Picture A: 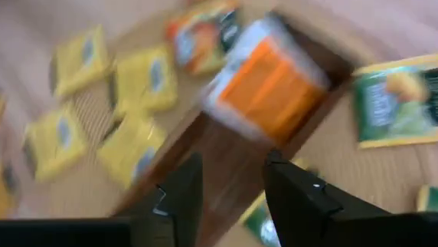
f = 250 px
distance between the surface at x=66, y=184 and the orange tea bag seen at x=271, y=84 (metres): 0.242
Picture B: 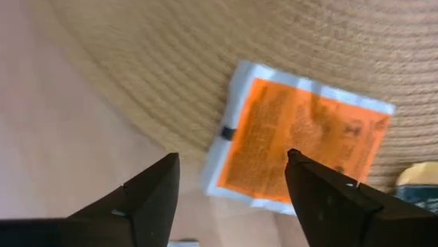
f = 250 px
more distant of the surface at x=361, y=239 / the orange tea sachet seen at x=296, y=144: orange tea sachet seen at x=296, y=144
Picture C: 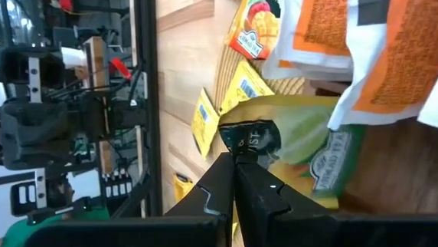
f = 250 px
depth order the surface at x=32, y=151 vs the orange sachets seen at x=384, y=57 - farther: surface at x=32, y=151
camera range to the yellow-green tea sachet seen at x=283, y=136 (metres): 0.115
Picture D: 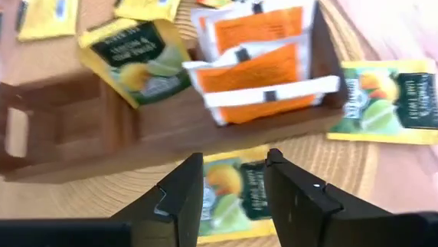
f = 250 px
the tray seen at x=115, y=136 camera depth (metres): 0.189
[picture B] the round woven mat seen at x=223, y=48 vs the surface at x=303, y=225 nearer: surface at x=303, y=225
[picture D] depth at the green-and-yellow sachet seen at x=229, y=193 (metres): 0.196
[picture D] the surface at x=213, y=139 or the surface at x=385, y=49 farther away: surface at x=385, y=49
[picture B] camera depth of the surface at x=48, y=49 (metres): 0.114
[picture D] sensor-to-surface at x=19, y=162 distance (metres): 0.187
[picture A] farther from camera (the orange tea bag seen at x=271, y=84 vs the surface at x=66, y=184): surface at x=66, y=184
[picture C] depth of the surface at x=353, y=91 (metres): 0.069
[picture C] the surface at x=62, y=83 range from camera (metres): 0.293
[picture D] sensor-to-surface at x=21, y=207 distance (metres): 0.223
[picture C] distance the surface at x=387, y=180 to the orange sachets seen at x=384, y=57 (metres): 0.103
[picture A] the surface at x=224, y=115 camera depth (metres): 0.190
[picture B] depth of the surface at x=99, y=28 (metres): 0.112
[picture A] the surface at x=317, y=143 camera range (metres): 0.211
